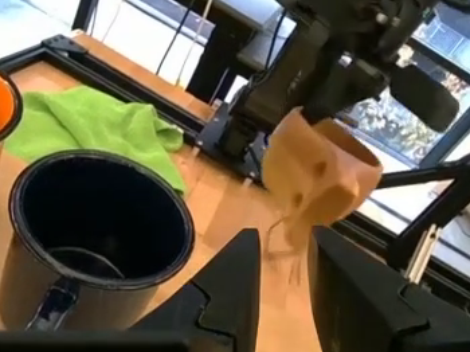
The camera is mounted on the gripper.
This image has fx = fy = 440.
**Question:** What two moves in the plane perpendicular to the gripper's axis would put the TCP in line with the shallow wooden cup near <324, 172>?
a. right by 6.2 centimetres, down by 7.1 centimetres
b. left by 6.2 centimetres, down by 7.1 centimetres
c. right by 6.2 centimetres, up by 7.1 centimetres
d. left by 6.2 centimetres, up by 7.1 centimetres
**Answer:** a.

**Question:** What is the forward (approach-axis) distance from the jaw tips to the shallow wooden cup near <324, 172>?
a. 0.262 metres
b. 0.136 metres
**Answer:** a.

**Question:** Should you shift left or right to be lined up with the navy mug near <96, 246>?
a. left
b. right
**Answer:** a.

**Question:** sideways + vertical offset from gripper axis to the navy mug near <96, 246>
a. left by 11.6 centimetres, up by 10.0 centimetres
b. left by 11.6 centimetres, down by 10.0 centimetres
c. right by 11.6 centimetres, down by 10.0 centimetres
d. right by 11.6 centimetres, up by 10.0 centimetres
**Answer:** b.

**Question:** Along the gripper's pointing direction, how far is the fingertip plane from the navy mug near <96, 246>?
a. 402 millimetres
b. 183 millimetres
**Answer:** b.

